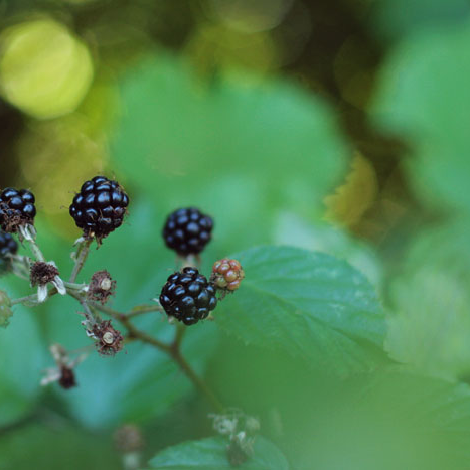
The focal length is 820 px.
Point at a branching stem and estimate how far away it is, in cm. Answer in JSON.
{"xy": [126, 321], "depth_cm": 22.0}
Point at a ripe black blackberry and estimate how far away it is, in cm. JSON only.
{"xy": [99, 207], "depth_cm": 21.1}
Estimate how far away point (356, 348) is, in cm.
21.5
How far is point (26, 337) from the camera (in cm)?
27.9
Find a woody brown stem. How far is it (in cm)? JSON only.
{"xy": [167, 350], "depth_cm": 23.3}
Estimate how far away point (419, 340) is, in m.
0.281
